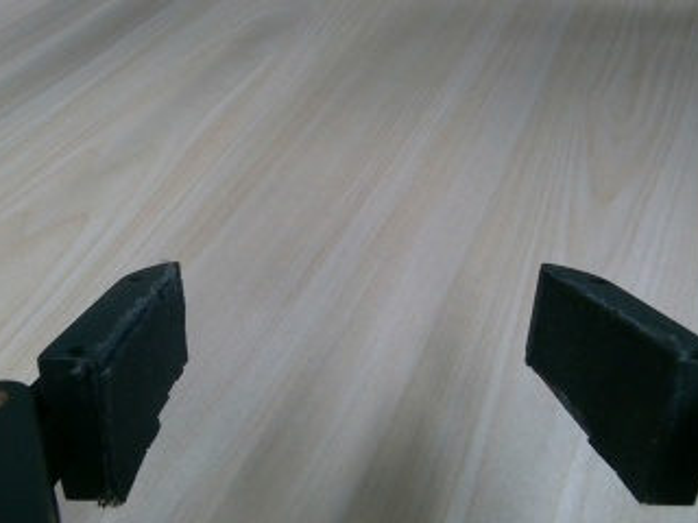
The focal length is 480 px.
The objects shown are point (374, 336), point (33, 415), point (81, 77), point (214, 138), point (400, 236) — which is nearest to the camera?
point (33, 415)

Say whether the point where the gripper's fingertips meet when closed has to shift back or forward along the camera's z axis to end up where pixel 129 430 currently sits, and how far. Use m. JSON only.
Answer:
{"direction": "back", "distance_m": 0.048}

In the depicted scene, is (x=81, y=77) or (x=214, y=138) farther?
(x=81, y=77)

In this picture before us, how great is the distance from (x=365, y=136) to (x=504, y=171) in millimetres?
58

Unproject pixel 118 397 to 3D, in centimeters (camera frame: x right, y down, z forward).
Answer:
(-3.2, 1.9, 6.3)

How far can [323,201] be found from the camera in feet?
0.589

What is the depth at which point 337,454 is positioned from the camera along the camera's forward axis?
0.130 m

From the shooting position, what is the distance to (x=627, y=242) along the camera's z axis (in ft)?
0.572

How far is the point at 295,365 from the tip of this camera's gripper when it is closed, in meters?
0.042

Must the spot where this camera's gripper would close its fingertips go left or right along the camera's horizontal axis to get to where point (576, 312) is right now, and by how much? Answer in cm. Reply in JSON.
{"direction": "right", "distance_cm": 3.8}

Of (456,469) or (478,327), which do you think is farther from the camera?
(478,327)

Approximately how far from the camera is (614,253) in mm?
171

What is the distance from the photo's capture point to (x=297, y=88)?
217 millimetres

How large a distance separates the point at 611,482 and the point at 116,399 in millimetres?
128

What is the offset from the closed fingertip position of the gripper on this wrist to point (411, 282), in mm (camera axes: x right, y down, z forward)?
(19, -1, 47)

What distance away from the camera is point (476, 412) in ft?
0.453

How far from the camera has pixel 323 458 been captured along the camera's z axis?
12.9 centimetres

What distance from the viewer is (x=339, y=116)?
0.678ft

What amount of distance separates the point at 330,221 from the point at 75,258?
0.092 meters

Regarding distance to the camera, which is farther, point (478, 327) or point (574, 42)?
point (574, 42)

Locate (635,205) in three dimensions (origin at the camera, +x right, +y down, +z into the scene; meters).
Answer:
(0.107, -0.021, 0.185)

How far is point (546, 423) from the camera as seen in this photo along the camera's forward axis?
0.137m

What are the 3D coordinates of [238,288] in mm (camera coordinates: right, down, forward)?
(-37, 9, 157)

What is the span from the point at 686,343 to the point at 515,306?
0.089m

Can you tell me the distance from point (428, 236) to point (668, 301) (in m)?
0.080

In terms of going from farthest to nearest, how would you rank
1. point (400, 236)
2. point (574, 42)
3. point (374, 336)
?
point (574, 42), point (400, 236), point (374, 336)

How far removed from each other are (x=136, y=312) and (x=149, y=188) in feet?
0.410
